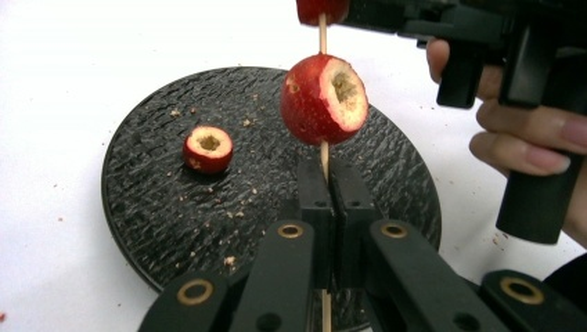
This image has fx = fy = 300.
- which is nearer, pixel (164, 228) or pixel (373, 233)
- pixel (373, 233)
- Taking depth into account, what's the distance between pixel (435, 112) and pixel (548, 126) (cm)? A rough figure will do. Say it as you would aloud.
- twenty-two centimetres
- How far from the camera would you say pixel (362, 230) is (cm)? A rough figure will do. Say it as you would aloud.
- eight centimetres
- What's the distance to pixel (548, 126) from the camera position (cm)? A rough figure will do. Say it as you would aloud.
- twelve centimetres
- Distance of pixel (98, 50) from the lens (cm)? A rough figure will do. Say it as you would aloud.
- twenty-six centimetres
